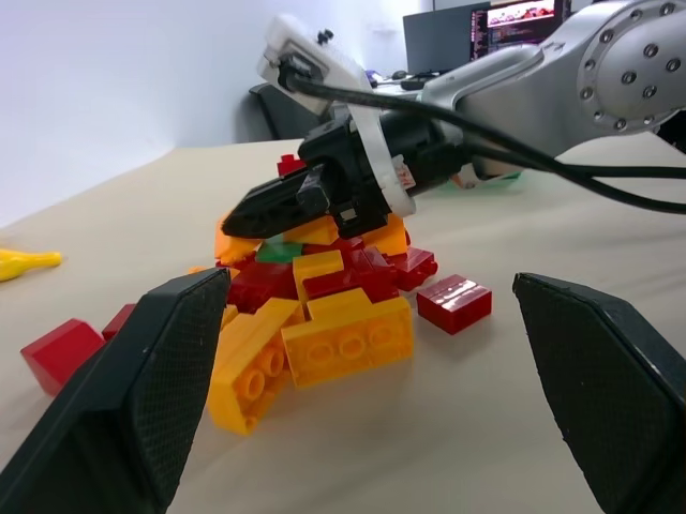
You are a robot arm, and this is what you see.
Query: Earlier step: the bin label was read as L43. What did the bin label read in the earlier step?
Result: L43
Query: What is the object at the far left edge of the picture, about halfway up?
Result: It is a bright yellow object with a narrow, rounded end, only partly in view.
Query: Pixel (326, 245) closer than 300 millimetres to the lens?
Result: yes
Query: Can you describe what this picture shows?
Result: A robot arm with a black gripper reaches over a pile of red, yellow, orange and green toy bricks on a pale table, with another gripper's dark fingers in the foreground.
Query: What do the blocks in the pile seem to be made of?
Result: Shiny hard plastic
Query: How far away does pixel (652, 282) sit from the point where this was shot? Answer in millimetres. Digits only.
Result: 239
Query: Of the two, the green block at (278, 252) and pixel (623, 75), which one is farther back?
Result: green block at (278, 252)
